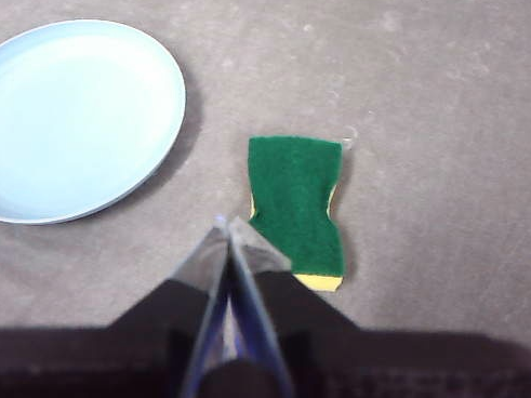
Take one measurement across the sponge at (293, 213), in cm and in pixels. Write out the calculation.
Physical span ~ 5.0 cm
Edge pixels: (252, 214), (328, 213)
Apparent span = sqrt((328 - 252)**2 + (214 - 213)**2) = 76 px
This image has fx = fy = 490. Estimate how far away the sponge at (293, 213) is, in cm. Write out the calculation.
Depth = focal length * physical span / apparent span = 490 * 5.0 / 76 = 32.2 cm
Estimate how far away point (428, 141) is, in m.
0.38
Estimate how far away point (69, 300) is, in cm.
33.1
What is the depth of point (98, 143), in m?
0.39
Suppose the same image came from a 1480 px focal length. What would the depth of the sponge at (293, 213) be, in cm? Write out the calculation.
Depth = focal length * physical span / apparent span = 1480 * 5.0 / 76 = 97.4 cm
